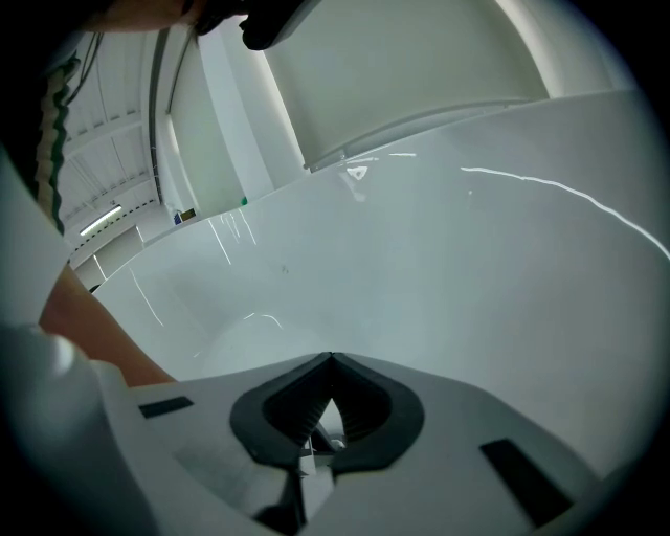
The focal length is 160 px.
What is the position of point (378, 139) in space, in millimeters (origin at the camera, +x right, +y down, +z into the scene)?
(124, -373, 367)

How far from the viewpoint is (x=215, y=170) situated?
2.658 ft

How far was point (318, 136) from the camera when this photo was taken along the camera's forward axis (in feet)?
1.370

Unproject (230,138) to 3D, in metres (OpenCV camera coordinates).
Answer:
(-0.371, -0.471, 0.405)

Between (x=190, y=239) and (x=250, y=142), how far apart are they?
52.9 centimetres

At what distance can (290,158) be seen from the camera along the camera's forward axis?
47.6cm

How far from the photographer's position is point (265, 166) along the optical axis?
1.365ft

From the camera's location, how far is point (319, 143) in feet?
1.413

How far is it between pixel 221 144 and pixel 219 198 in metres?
0.396

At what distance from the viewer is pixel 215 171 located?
0.814 m

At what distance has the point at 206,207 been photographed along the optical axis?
45.46 inches

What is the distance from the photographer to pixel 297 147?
1.556 feet

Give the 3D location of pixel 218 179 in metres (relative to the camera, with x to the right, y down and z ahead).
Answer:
(-0.790, -0.618, 0.842)

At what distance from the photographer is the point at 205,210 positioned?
3.926ft

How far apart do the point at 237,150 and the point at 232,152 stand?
32 mm
